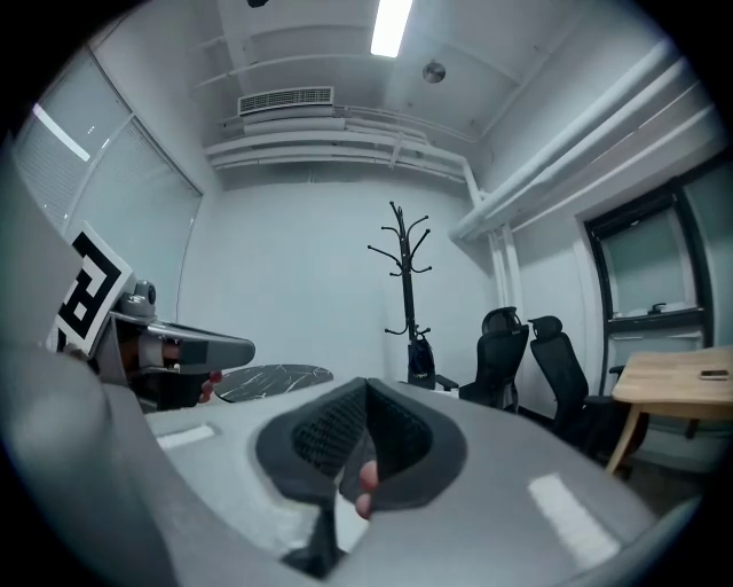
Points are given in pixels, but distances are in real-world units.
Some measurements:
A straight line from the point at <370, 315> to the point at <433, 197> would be 1.6 m long.
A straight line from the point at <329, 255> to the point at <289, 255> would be 0.4 m long.
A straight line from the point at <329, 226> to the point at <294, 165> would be 1.0 m long.
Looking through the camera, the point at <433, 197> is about 1.9 m away.
